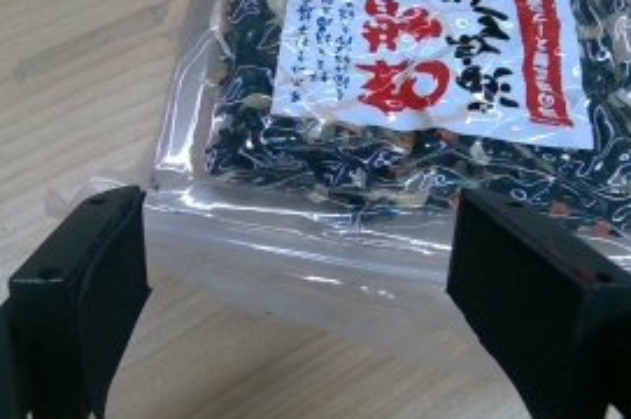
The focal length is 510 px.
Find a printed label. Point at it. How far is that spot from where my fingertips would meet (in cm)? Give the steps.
Where the fingertips would meet: pixel (294, 231), depth ≈ 11.4 cm
Printed label: pixel (431, 29), depth ≈ 17.2 cm
Ahead = object depth - fingertip depth = 17.2 - 11.4 = 5.8 cm
Right of the fingertips ≈ 5.2 cm
Down from the fingertips ≈ -6.5 cm
Total distance = sqrt(ahead^2 + right^2 + down^2) = sqrt(5.8^2 + 5.2^2 + (-6.5)^2) = 10.1 cm
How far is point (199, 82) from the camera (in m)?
0.18
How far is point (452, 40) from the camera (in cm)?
16.9
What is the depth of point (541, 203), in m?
0.15
